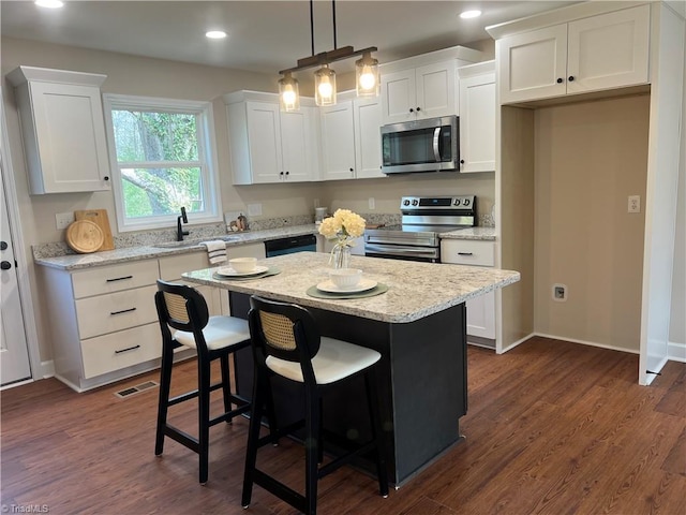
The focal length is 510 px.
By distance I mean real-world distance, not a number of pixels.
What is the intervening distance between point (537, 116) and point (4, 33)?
12.4 feet

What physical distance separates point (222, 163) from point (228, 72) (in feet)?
2.76

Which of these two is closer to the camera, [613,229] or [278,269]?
[278,269]

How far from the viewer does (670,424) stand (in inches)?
105

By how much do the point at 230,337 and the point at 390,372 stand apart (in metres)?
0.80

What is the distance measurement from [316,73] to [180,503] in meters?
2.02

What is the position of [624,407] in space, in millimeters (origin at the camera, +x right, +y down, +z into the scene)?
(1587, 843, 2883)

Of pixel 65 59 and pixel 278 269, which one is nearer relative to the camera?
pixel 278 269

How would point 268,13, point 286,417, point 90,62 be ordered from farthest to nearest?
point 90,62
point 268,13
point 286,417

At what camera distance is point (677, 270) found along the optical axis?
345 cm

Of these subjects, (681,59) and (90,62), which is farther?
(90,62)

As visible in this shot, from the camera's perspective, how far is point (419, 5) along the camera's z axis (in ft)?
10.6

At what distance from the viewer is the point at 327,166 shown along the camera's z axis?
16.9 feet

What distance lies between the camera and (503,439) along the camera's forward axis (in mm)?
2611

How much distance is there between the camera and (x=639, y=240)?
11.7ft

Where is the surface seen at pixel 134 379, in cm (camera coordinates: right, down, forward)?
(-150, 88, 369)

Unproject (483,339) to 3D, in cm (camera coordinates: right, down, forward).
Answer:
(109, 64, 396)

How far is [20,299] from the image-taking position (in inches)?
144

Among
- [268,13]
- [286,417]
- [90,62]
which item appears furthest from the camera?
[90,62]

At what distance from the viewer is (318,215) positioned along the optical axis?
214 inches

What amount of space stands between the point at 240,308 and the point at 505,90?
228 cm

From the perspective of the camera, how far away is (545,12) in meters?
3.23

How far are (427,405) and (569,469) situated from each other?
700 millimetres
